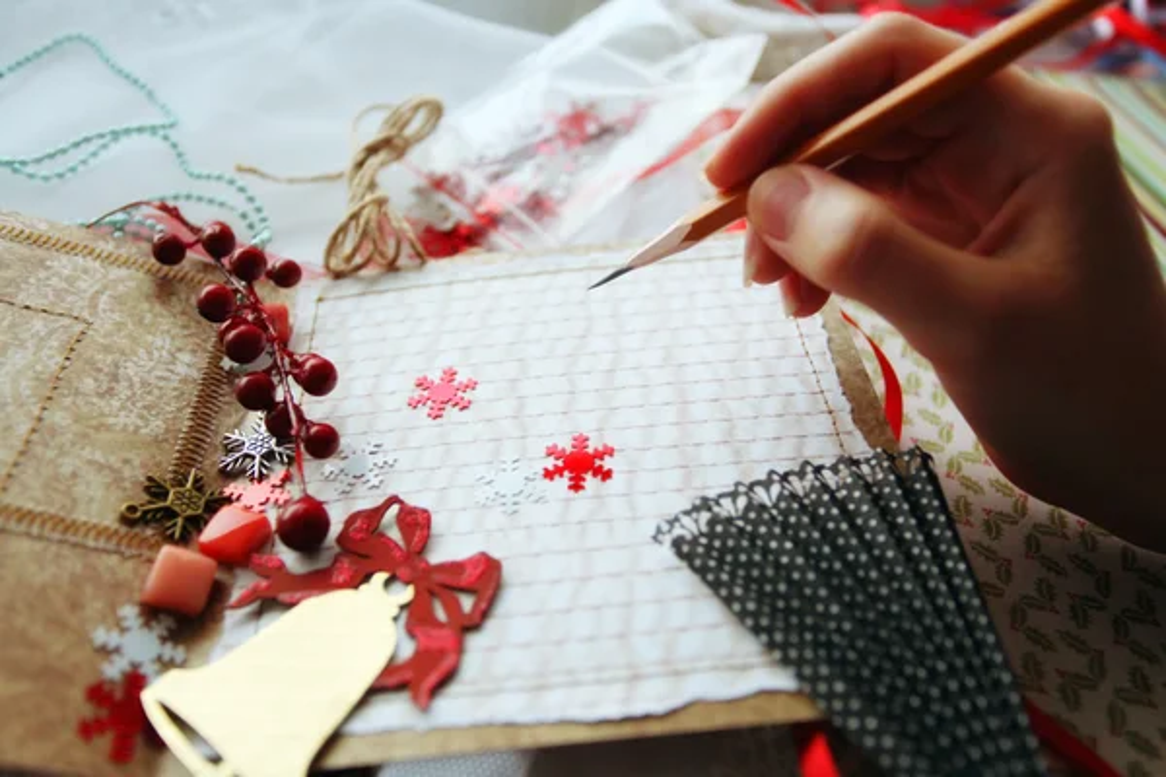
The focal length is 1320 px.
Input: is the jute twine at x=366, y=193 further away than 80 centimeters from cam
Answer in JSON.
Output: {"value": false}
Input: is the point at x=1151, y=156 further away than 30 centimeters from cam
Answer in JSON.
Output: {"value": true}
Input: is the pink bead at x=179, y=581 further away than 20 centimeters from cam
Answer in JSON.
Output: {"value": true}
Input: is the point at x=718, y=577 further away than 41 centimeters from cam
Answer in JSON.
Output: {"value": false}
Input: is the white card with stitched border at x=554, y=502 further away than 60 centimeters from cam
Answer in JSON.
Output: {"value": false}
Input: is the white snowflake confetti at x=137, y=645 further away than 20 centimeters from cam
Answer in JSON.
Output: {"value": true}
